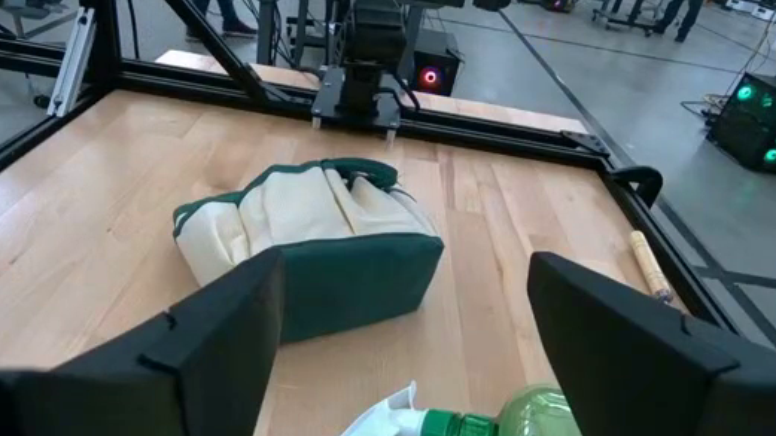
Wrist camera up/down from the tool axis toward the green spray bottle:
down
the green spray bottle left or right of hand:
right
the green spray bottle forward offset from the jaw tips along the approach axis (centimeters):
11
